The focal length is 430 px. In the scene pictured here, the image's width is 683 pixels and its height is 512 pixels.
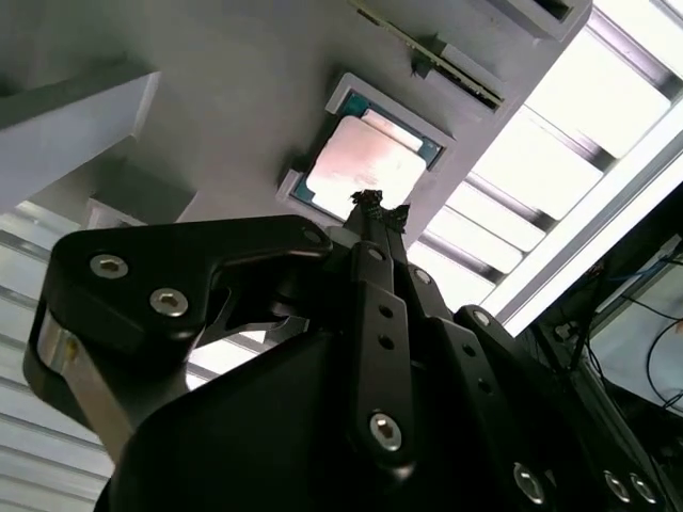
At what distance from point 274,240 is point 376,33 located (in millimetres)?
113

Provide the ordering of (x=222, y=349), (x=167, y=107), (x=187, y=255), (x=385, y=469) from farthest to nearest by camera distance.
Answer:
(x=222, y=349)
(x=167, y=107)
(x=187, y=255)
(x=385, y=469)

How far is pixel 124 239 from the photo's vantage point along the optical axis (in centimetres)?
8.2

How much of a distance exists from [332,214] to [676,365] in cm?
150.6

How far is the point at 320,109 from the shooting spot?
0.187m

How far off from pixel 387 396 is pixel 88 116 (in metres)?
0.135

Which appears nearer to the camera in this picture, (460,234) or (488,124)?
(488,124)

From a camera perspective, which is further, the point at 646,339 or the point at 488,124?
the point at 646,339

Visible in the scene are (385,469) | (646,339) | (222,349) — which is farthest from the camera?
(646,339)

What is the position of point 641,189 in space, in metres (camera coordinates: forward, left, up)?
(0.213, -0.154, 0.033)

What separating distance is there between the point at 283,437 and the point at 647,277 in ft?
4.272

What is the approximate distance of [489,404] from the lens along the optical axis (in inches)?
3.09

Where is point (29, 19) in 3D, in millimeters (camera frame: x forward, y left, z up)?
(170, 126, 95)

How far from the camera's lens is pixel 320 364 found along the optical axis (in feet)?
0.265

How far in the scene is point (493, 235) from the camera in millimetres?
229

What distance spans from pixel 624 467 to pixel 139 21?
0.697ft

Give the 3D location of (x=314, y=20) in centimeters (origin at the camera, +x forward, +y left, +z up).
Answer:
(16.9, 1.0, 9.4)

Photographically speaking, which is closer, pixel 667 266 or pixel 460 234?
pixel 460 234

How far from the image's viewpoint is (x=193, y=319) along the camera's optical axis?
73 millimetres

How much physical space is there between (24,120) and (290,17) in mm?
105

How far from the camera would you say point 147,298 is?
73 mm

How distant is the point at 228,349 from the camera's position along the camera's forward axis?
27.1 cm

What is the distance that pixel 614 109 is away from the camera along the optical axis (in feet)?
0.634
